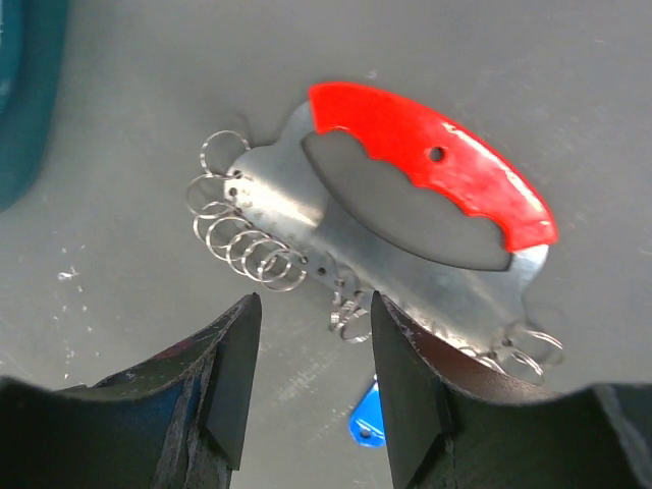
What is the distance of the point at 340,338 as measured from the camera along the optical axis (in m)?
0.195

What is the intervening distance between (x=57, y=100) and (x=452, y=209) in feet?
0.657

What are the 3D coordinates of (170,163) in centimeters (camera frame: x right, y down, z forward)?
(-7.6, -4.1, 19.4)

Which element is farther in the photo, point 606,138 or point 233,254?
point 233,254

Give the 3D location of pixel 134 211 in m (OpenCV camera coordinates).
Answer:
(-0.098, -0.019, 0.204)

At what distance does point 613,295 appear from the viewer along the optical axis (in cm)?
16.4

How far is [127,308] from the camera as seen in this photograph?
8.61 inches

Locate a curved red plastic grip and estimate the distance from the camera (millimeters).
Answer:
(428, 164), 165 millimeters

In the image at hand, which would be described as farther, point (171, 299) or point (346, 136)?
point (171, 299)

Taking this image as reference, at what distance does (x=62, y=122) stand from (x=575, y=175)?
0.790 feet

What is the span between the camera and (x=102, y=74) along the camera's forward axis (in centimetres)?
19.2

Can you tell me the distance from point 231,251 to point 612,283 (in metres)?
0.169

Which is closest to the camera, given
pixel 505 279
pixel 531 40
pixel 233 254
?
pixel 531 40

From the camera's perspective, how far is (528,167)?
6.33 inches

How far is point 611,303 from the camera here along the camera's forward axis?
165mm

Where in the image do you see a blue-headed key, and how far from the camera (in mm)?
[367,426], 201 mm

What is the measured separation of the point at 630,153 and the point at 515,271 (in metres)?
0.061

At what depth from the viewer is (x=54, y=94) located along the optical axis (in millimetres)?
197

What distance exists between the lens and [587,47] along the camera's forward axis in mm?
147
